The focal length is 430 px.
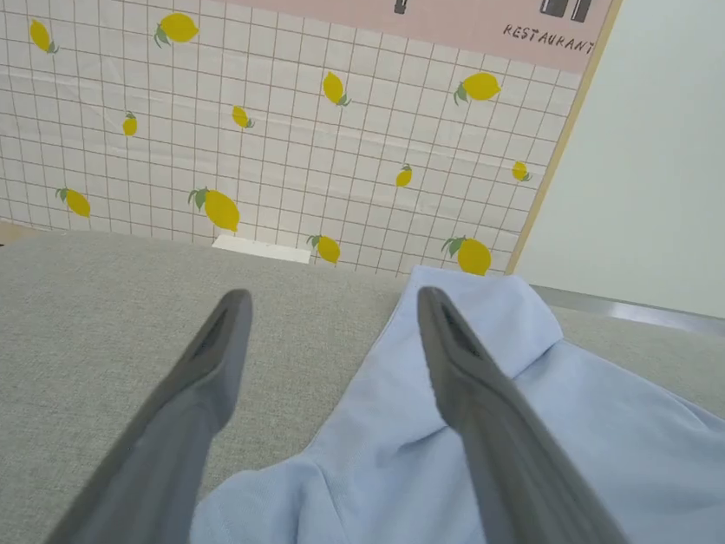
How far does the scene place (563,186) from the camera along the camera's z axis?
1.115 meters

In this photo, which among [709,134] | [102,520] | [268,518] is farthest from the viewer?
[709,134]

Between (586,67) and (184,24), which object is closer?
(184,24)

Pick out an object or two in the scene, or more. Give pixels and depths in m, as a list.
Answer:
- tiled wall panel (284, 147): 0.876 m
- blue cloth (649, 463): 0.293 m

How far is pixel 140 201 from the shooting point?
92.5 centimetres

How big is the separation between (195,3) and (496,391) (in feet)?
2.983

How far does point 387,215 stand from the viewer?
954 millimetres

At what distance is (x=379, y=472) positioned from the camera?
0.766 feet

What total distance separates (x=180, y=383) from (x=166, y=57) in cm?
90.7

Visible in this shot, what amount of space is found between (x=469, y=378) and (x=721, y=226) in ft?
4.742

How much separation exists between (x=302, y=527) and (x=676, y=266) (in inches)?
54.14

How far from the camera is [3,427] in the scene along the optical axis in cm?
21.1

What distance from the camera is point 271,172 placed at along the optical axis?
0.900 m

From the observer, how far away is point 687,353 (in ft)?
1.519

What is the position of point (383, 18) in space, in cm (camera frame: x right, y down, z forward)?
(3.9, -46.7, 77.7)

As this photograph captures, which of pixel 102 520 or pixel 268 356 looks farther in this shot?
pixel 268 356

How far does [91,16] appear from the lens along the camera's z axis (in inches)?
29.26

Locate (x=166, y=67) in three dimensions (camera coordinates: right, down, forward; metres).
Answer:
(-0.387, -0.407, 0.793)
